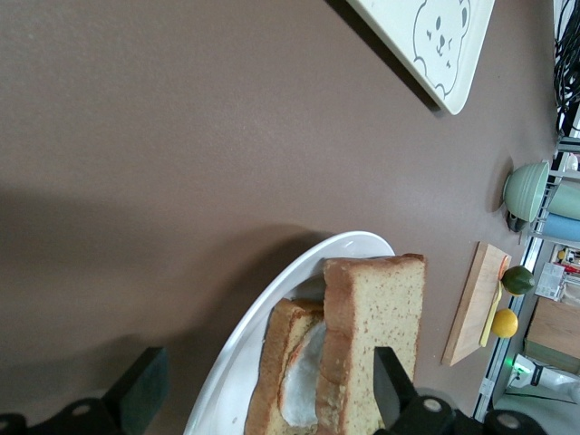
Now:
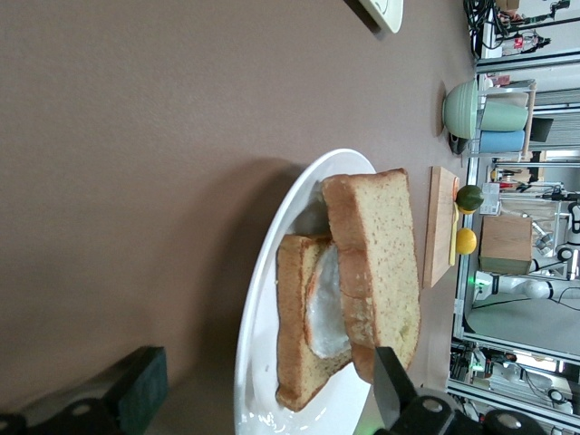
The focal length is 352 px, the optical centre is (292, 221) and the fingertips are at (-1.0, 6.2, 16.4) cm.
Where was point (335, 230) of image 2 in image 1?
[327, 310]
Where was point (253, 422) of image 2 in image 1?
out of view
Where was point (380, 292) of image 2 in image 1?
[358, 381]
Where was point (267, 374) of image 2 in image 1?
[233, 425]
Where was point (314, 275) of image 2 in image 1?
[300, 344]
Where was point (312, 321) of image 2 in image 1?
[287, 388]
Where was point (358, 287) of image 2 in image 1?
[335, 372]
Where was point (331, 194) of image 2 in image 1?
[331, 275]
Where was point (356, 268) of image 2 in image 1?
[338, 353]
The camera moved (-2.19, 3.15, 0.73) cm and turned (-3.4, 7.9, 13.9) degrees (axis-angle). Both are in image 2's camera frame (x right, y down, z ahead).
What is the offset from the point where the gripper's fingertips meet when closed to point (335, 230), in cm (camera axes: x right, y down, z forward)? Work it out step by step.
Same point in image 1: (327, 310)
Lens distortion: small
Corrected for the turn = (327, 310) rotated by (3.4, -7.9, -13.9) degrees = (296, 283)
Parallax in y = 283 - 230 = 53 px
Pixels from centre = 283 - 221 = 62 px
Depth = (focal length × move down - pixels from centre × move ahead) / parallax = (352 × 3.15 - 62 × 0.73) / 53 = (1108.8 - 45.26) / 53 = 1063.54 / 53 = 20.1 cm
Right of the camera = (x - centre x) × depth / focal length = (335 - 292) × 20.1 / 352 = 2.5 cm
Down from the camera = (y - centre y) × depth / focal length = (230 - 221) × 20.1 / 352 = 0.5 cm
Offset = (right, down, depth) - fingertips = (2.5, 0.5, 20.1) - (-1.0, 6.2, 16.4) = (3.5, -5.7, 3.7) cm
Would closing now pinch that exact spot? no
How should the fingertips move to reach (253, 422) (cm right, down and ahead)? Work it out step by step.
Same point in image 1: out of view, so can't triangulate
Estimated depth ≈ 18.2 cm
Right of the camera = (x - centre x) × depth / focal length = (253 - 292) × 18.2 / 352 = -2.0 cm
Down from the camera = (y - centre y) × depth / focal length = (422 - 221) × 18.2 / 352 = 10.4 cm
Offset = (right, down, depth) - fingertips = (-2.0, 10.4, 18.2) - (-1.0, 6.2, 16.4) = (-1.0, 4.2, 1.8) cm
Would closing now pinch that exact spot? no
